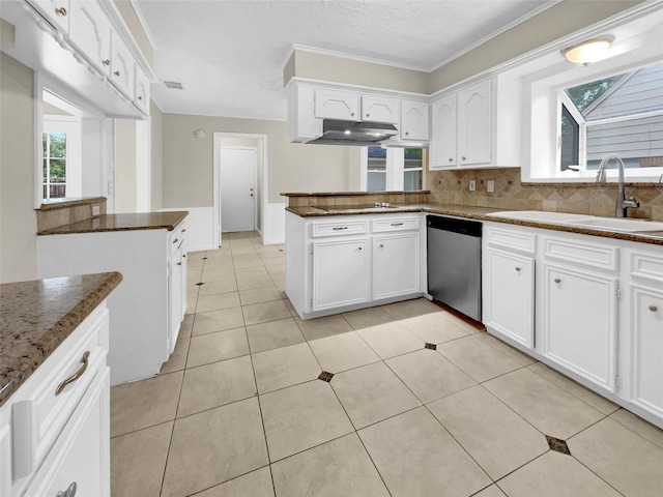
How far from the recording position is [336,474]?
1.33 meters

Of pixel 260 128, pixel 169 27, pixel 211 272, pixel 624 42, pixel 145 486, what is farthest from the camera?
pixel 260 128

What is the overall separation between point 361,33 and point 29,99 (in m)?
2.46

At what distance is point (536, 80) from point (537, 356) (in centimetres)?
228

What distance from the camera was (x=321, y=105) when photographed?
3227mm

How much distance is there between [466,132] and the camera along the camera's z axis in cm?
317

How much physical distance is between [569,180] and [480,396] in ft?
6.05

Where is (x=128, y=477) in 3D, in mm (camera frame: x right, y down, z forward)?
(-805, 912, 1306)

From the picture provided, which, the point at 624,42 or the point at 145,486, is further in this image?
the point at 624,42

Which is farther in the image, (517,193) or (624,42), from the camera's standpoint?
(517,193)

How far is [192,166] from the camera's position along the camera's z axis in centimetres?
564

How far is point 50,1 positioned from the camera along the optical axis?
1.16 meters

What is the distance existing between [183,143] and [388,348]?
5.01 metres

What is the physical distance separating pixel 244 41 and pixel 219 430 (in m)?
3.17

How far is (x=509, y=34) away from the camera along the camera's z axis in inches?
109

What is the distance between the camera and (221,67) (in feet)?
12.1

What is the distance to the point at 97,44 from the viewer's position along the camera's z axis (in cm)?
161

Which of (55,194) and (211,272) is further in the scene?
(211,272)

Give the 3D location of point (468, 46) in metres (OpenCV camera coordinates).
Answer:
(1.32, -1.94, 3.15)

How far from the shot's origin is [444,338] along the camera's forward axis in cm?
248

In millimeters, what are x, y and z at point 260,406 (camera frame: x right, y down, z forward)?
(-376, 836, 1739)

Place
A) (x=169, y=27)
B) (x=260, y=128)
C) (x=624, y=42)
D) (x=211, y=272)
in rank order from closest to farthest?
(x=624, y=42), (x=169, y=27), (x=211, y=272), (x=260, y=128)

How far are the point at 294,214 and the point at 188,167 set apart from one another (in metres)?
3.55
